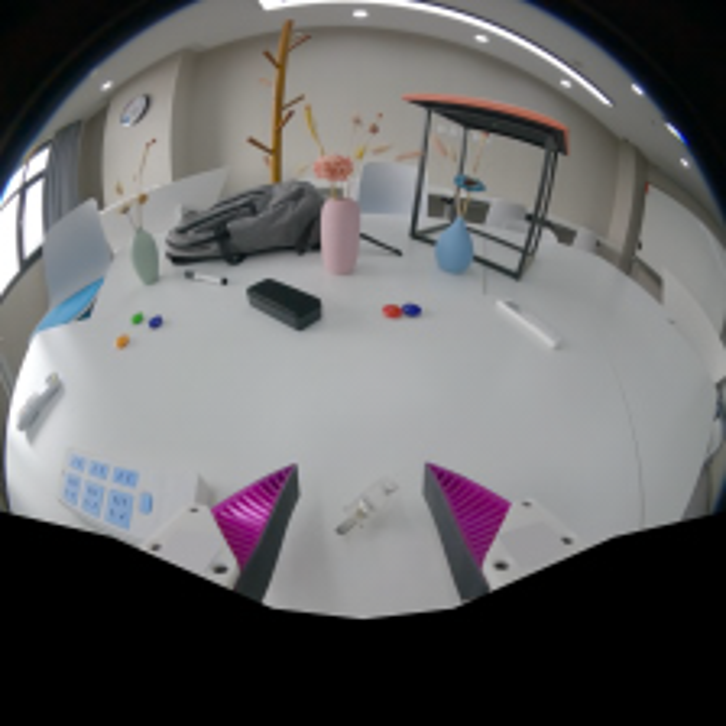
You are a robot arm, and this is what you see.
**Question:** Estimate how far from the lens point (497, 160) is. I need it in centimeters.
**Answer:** about 215.3cm

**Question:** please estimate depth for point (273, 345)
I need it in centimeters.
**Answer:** about 38.0cm

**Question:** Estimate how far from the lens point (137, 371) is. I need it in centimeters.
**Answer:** about 31.9cm

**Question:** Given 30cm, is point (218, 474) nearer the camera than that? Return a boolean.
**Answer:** true

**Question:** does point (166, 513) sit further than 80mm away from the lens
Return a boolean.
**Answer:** true

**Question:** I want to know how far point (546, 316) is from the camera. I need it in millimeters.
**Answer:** about 511mm

